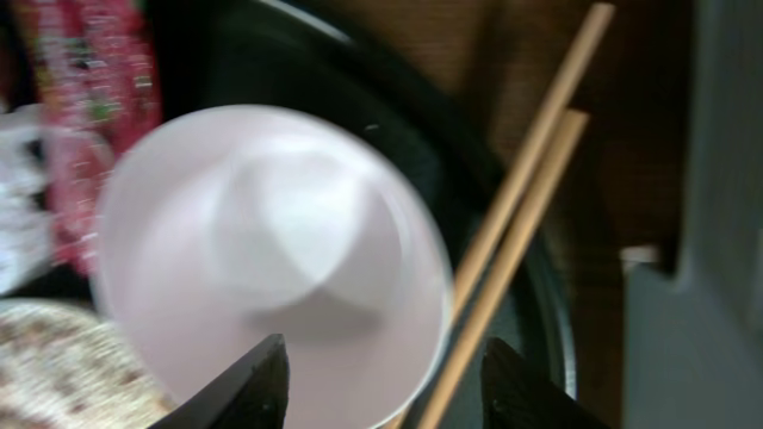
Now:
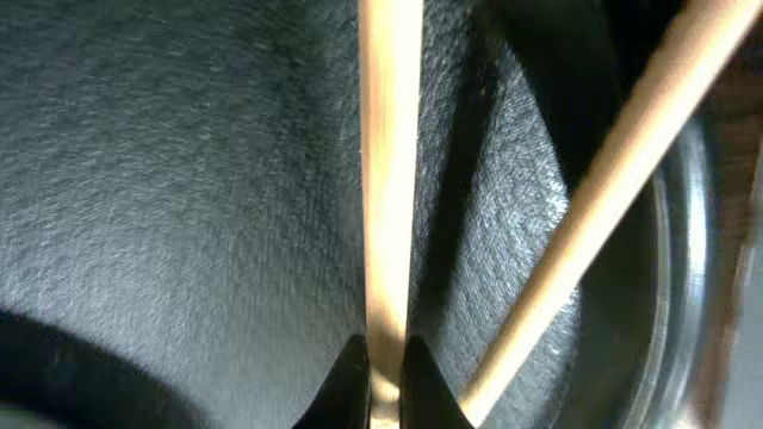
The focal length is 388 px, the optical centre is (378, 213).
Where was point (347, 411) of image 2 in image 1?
on the gripper
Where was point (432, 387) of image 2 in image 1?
on the gripper
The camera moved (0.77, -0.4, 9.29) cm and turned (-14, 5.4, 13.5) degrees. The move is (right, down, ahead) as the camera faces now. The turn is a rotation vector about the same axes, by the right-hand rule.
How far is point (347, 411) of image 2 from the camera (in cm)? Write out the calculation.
Same point in image 1: it moves with the camera, so can't triangulate
Depth by eye ≈ 6.1 cm
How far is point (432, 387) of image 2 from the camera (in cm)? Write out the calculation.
Same point in image 1: it moves with the camera, so can't triangulate
Depth by eye ≈ 6.7 cm
